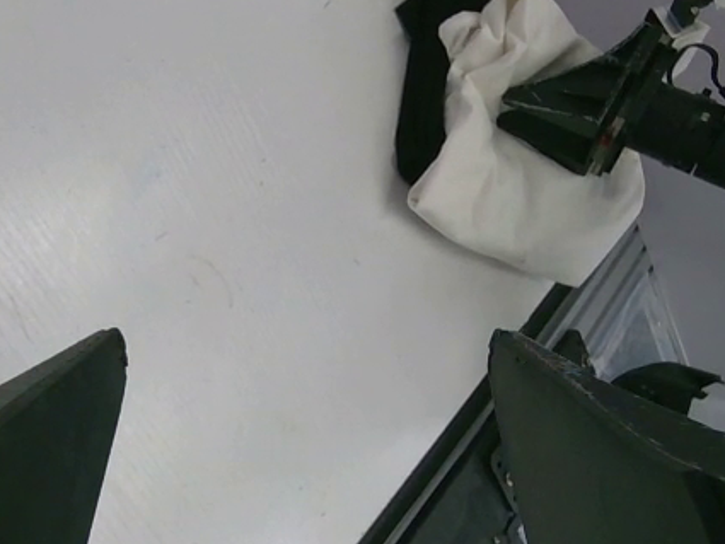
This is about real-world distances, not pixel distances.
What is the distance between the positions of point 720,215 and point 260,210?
0.580 meters

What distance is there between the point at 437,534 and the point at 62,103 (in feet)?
1.393

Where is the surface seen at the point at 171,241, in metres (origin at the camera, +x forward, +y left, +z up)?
(0.400, 0.116, 0.019)

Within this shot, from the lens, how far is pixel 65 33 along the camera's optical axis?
362 mm

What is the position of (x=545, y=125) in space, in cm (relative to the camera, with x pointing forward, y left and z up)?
(55.9, -14.9, 12.0)

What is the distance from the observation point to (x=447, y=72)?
1.825ft

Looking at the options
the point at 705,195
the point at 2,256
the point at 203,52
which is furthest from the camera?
the point at 705,195

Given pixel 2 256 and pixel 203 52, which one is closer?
pixel 2 256

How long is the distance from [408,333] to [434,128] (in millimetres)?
170

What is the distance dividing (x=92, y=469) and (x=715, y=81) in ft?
2.341

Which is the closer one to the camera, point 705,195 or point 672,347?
point 705,195

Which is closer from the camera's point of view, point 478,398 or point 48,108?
point 48,108

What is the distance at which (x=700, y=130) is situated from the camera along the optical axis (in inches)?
20.29

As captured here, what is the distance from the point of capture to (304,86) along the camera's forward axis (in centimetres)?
48.4

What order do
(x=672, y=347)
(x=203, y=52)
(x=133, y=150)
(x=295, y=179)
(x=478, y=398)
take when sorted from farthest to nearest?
1. (x=672, y=347)
2. (x=478, y=398)
3. (x=295, y=179)
4. (x=203, y=52)
5. (x=133, y=150)

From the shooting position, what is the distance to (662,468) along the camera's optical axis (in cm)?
7.9

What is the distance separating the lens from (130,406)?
1.228 ft

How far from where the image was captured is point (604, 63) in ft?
1.752

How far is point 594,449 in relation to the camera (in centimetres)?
9.8

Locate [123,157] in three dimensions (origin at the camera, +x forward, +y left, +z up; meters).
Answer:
(0.382, 0.140, 0.067)

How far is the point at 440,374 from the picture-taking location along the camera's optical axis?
57.1cm

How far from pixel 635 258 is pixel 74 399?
0.821 meters

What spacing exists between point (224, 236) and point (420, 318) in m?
0.197
